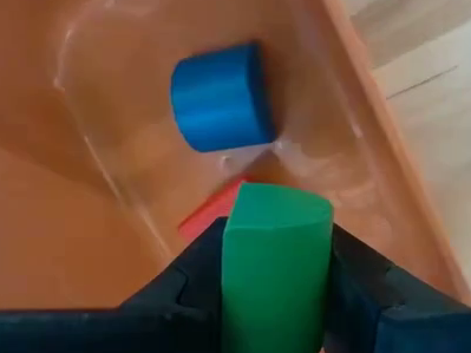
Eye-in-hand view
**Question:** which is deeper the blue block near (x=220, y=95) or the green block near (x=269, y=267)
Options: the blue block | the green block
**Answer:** the blue block

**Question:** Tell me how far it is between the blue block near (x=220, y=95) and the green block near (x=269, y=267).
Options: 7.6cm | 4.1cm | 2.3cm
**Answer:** 7.6cm

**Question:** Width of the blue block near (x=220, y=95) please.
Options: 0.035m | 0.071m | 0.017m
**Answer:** 0.035m

